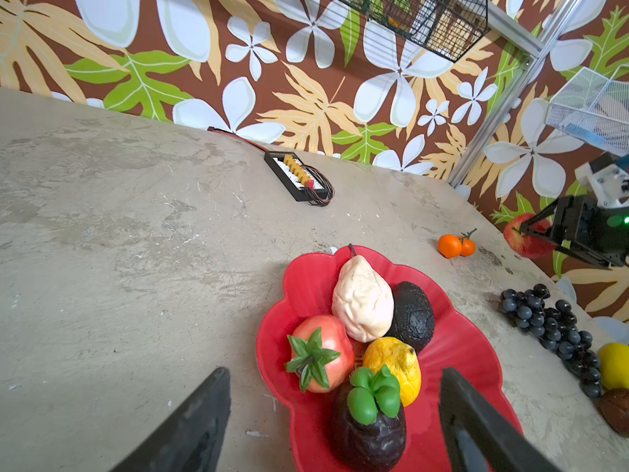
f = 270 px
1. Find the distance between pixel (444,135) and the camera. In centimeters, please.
78.2 cm
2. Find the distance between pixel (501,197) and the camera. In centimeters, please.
76.5 cm
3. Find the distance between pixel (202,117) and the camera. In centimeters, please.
57.9 cm
